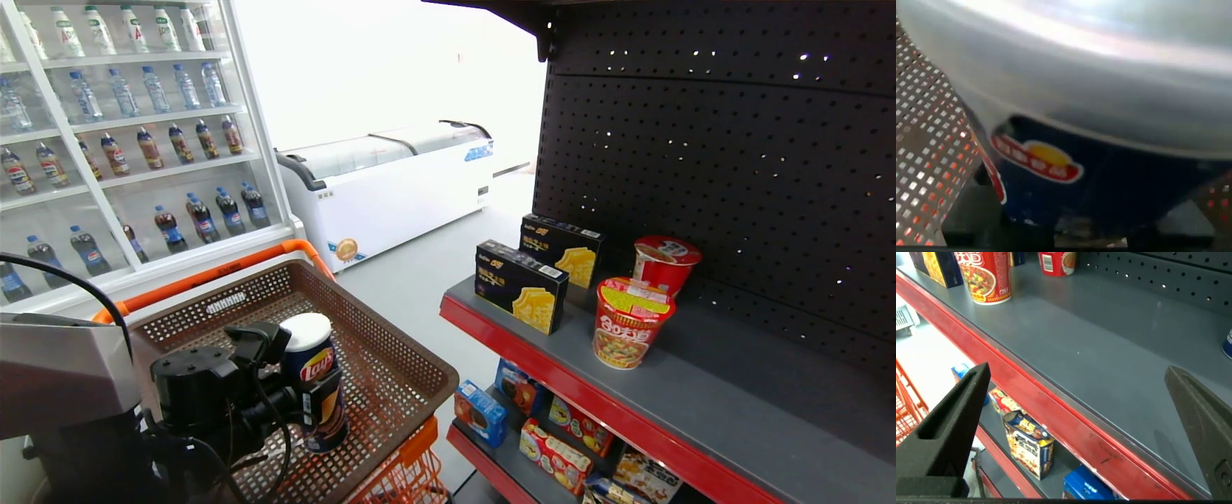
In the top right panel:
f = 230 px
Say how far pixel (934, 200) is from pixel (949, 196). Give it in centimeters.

~1.5 cm

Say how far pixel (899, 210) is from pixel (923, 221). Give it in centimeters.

~2.6 cm

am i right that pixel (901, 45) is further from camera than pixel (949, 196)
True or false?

True

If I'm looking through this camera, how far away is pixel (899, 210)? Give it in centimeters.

~20.5 cm

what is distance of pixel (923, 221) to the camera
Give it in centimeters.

~20.5 cm

